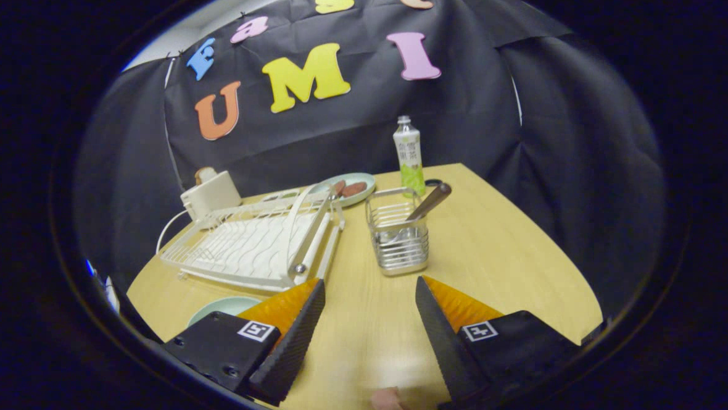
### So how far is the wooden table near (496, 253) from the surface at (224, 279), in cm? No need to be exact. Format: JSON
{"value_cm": 41}

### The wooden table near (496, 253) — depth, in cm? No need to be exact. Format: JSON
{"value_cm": 24}

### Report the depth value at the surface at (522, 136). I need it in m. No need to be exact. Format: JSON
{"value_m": 0.59}

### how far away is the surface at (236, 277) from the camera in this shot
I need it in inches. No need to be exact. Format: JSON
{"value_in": 8}

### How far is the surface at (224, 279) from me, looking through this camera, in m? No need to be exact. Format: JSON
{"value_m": 0.22}

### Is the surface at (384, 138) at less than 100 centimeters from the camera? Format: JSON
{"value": true}

